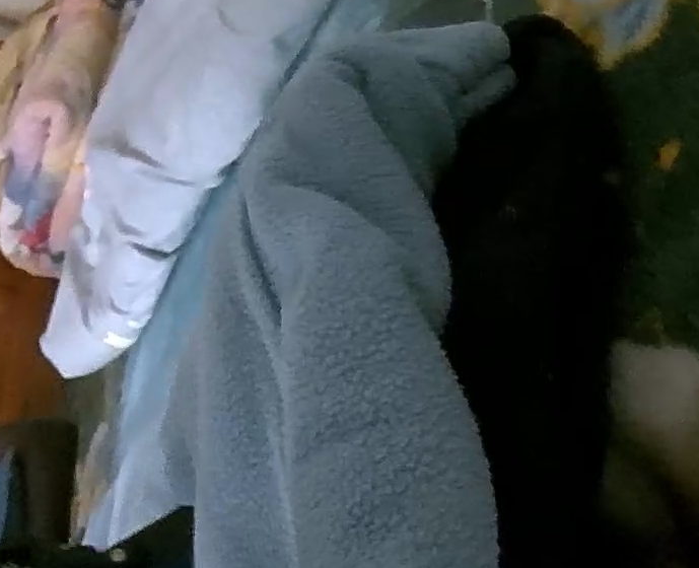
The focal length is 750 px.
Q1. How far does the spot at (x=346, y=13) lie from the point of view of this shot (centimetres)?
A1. 39.6 centimetres

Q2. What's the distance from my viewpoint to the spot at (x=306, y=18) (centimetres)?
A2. 42.0 centimetres

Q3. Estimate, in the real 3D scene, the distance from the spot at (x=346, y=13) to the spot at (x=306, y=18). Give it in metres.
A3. 0.033 metres

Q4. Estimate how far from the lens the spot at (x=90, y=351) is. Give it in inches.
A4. 29.0 inches

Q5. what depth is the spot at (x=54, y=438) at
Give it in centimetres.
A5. 103.0 centimetres

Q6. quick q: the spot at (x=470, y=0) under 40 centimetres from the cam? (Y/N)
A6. Y

